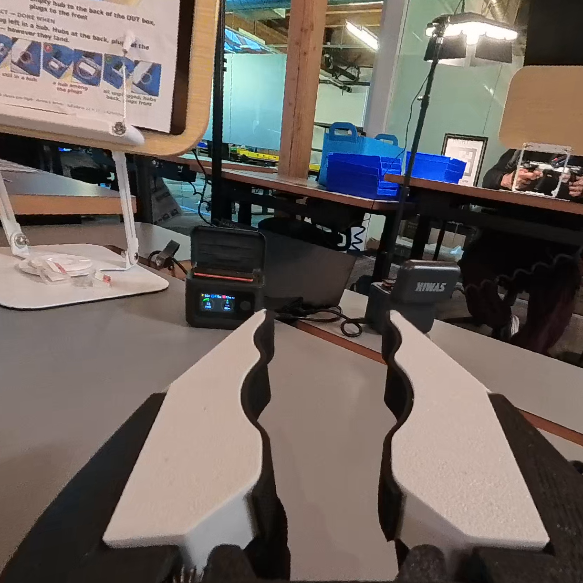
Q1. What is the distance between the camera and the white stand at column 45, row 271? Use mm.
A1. 465 mm

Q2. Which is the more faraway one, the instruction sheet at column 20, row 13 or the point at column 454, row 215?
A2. the point at column 454, row 215

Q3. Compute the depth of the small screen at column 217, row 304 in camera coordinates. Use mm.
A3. 385 mm

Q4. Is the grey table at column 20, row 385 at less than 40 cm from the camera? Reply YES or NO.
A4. YES

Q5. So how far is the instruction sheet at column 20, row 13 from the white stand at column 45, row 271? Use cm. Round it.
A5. 24 cm

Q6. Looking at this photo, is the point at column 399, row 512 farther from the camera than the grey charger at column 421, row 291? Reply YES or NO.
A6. NO

